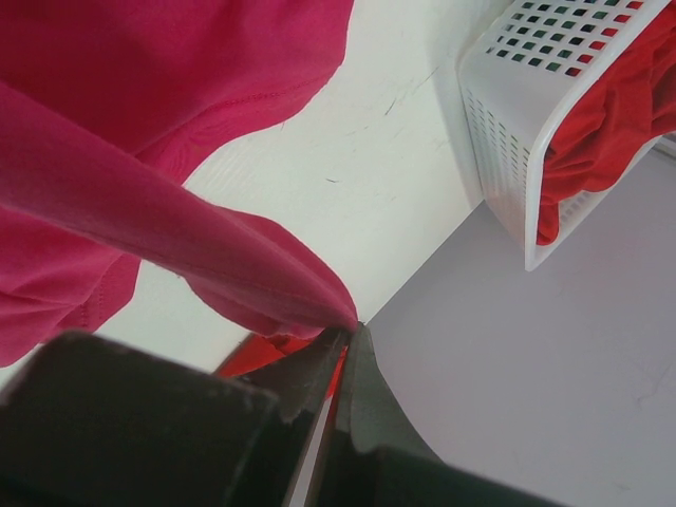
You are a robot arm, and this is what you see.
The camera sees the spot at pixel <655, 200> at a depth of 0.609m.
The spot at pixel <522, 392> lies at roughly 0.596m from the camera.
The spot at pixel <115, 21> sits 0.178m from the camera.
The Euclidean distance from the spot at pixel <489, 299> to the spot at pixel <483, 340> measures 0.062m.
The direct distance between the spot at pixel <627, 475> and the spot at pixel <655, 200> works out to 0.381m.
The range from the camera to the spot at pixel <571, 360> is 0.590m.
The distance from the camera to the spot at pixel <627, 475> is 0.544m.
In camera coordinates, the spot at pixel <483, 340> has a depth of 0.624m.
